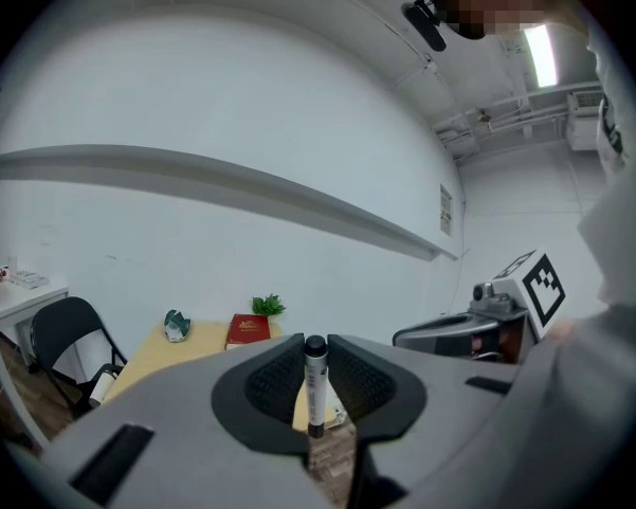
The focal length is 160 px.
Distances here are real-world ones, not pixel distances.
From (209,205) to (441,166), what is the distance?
2.546m

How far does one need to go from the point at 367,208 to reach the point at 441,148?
2.051 metres

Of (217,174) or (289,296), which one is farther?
(289,296)

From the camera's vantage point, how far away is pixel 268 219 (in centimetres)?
83.1

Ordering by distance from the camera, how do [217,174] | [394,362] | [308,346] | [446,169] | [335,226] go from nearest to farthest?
[394,362] → [308,346] → [217,174] → [335,226] → [446,169]

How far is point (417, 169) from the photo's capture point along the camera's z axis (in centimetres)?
130.1

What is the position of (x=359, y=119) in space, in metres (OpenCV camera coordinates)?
(0.297, -0.977, 0.932)

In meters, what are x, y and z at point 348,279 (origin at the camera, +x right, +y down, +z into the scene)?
(0.217, 0.180, 1.111)

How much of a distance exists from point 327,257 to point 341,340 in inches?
36.36

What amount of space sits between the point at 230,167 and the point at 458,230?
2.838m

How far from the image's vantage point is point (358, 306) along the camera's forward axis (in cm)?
117.1

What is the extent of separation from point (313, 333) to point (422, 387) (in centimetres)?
107.3

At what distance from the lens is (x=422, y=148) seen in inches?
54.72

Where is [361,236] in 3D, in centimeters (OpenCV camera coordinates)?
(32.0, -13.3, 115.3)

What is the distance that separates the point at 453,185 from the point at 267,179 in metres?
2.615

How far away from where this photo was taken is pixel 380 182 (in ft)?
3.360

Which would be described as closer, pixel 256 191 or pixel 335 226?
pixel 256 191

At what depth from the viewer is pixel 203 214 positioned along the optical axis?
2.214ft

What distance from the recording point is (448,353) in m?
0.110

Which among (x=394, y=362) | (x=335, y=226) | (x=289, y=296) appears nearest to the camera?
(x=394, y=362)

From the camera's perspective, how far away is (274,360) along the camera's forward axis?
2.78 inches

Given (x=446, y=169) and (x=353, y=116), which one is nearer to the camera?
(x=353, y=116)

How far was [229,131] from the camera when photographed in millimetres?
563
